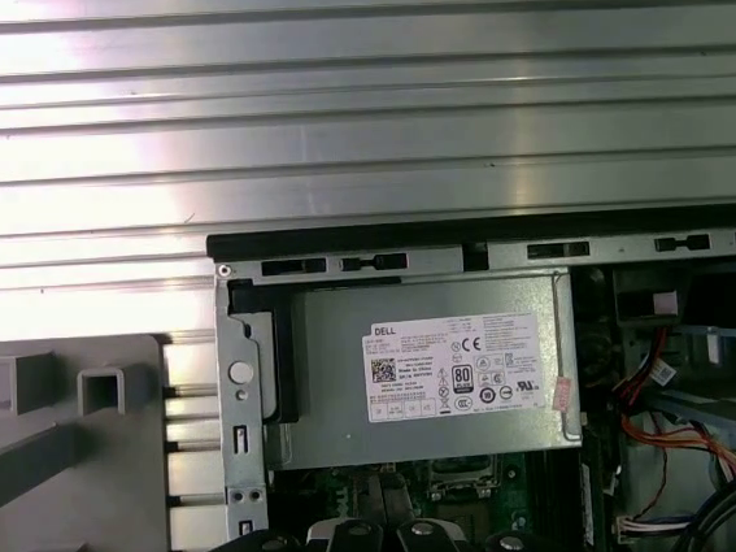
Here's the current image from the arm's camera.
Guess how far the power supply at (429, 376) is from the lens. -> It's 224 mm away.
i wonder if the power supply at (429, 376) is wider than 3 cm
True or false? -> true
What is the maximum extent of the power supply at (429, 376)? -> That's around 121 mm.
